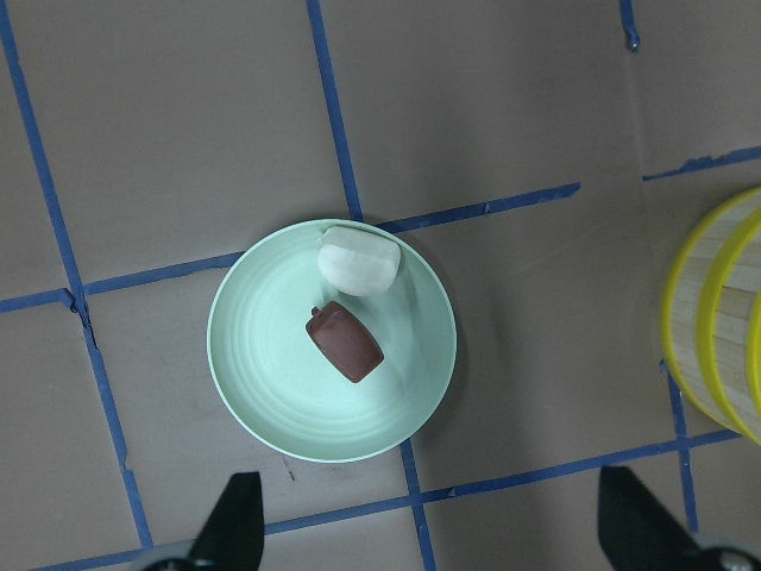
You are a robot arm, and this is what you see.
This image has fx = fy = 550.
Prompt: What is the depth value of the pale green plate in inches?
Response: It's 18.4 inches away.

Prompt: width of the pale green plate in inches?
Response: 7.8 inches, roughly.

